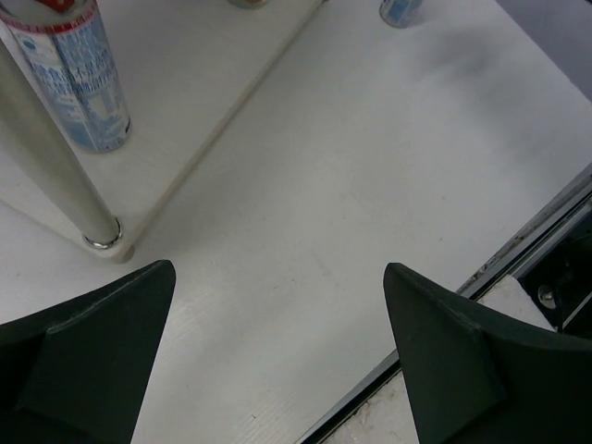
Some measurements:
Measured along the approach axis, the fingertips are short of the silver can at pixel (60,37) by 123 mm.
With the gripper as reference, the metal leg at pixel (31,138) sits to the left.
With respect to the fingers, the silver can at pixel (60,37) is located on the left.
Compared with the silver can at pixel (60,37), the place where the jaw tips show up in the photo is lower.
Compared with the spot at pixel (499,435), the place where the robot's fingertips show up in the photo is higher.
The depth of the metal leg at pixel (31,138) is 140 mm.
